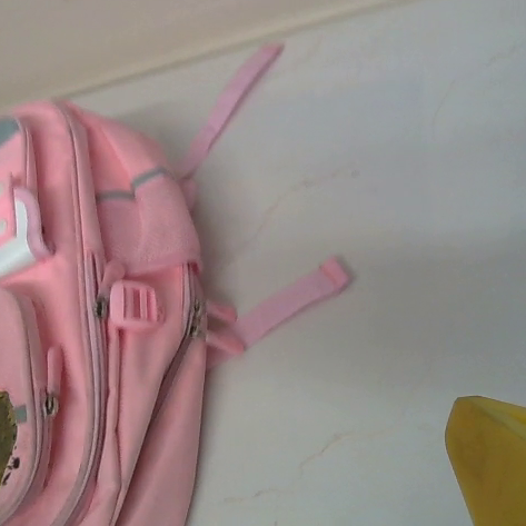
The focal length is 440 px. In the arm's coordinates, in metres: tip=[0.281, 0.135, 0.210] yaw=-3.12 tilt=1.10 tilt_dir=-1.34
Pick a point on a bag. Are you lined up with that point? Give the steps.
Bag: at (126, 370)
Going straight down, the gripper lands at: (363, 498)
Error right in the picture: about -0.126 m
Error up in the picture: about 0.071 m
Picture right, in the arm's axes = (cos(yaw), sin(yaw)) = (cos(-3.12), sin(-3.12)) = (-1.000, -0.022)
Picture up, in the arm's axes = (-sin(yaw), cos(yaw)) = (0.022, -1.000)
Move = error right * picture right + error up * picture up = -0.126 * (-1.000, -0.022) + 0.071 * (0.022, -1.000) = (0.128, -0.068) m
Goal = tip + move = (0.281, 0.135) + (0.128, -0.068) = (0.409, 0.067) m
Distance to move = sqrt(0.128^2 + (-0.068)^2) = 0.145 m
Lined up (within 0.02 m)? 0.145 >= 0.02, so no
